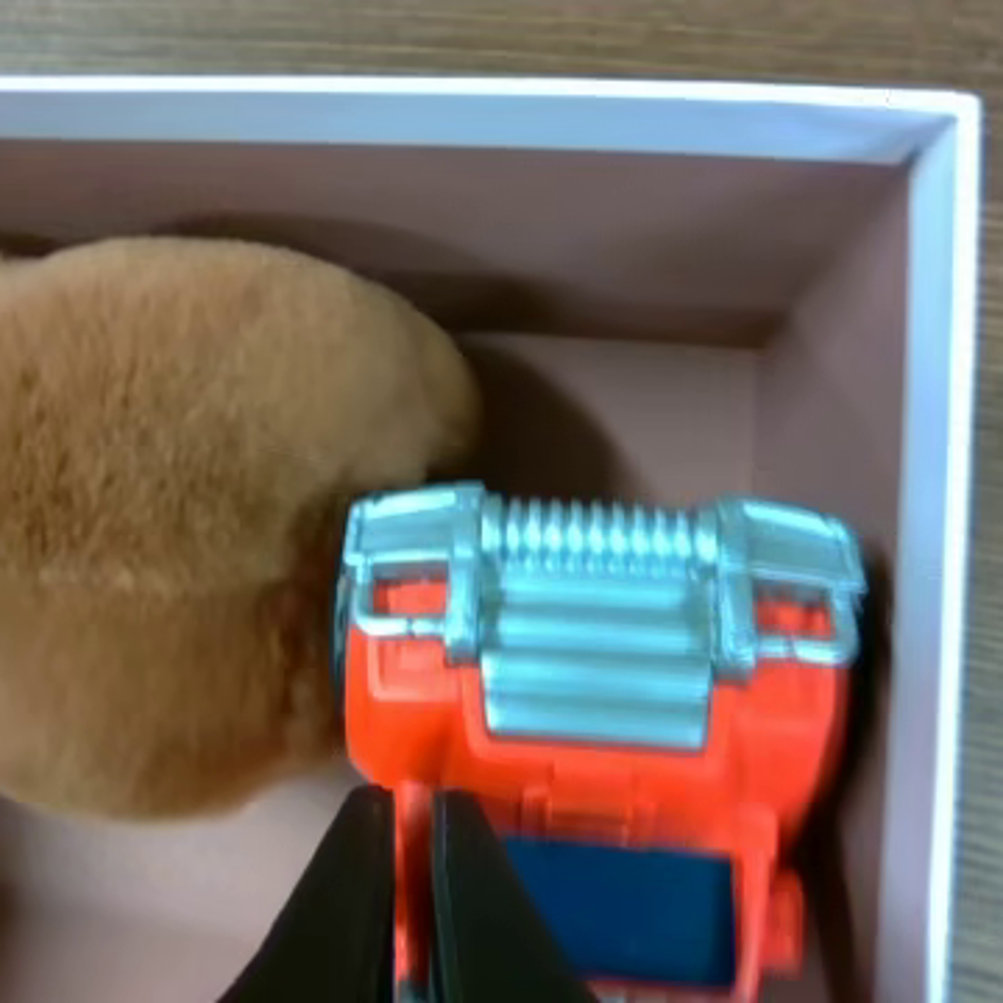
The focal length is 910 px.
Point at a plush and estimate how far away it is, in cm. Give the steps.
Location: (149, 394)
Edge pixels: (95, 814), (203, 242)
Apparent span = sqrt((203 - 95)^2 + (814 - 242)^2) = 582 px
True span ≈ 8.3 cm
Depth = focal length * true span / apparent span = 910 * 8.3 / 582 = 13.0 cm
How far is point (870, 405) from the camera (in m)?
0.12
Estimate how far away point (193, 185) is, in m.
0.13
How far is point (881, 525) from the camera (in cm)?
11.0
